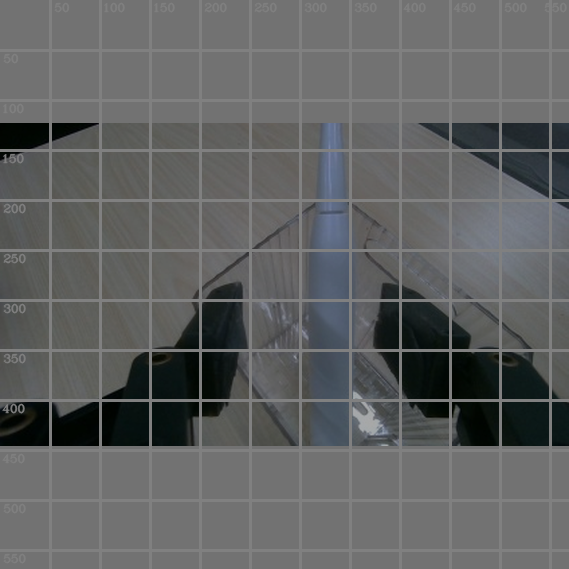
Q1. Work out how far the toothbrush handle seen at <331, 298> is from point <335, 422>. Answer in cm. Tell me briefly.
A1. approx 6.1 centimeters

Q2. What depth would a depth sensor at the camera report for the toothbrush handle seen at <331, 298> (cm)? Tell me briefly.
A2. Roughly 13.8 centimeters from the viewpoint.

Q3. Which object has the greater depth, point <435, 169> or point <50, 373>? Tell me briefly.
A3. Point <435, 169>.

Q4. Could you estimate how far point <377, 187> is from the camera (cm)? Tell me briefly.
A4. 32.4 centimeters, roughly.

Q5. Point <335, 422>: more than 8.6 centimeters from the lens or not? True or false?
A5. true

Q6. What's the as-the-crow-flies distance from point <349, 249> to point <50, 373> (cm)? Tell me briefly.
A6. Somewhere around 24.4 centimeters.

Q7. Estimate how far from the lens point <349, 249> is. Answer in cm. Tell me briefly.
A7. It's 13.7 centimeters away.

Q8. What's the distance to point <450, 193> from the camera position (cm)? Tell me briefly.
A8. Approximately 31.9 centimeters.

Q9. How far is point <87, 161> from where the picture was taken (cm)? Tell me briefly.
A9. About 35.3 centimeters from the camera.

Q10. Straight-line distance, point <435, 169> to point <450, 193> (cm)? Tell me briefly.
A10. I get 4.0 centimeters.

